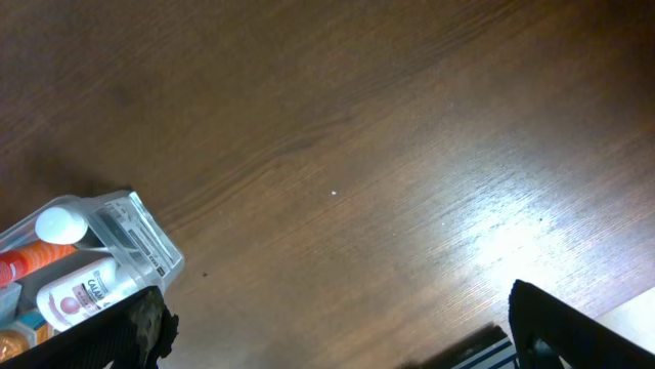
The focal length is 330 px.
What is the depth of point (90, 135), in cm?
36.4
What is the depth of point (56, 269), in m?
0.391
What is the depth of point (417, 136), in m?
0.371
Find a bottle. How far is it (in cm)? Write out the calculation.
Pixel: (24, 260)
Endpoints: (27, 246), (38, 269)
Size in pixels = √((38 − 27)² + (269 − 246)²) = 25 px
Actual size ≈ 2.4 cm
Distance from the camera = focal length × actual size / size in pixels = 330 × 2.4 / 25 = 31.7 cm
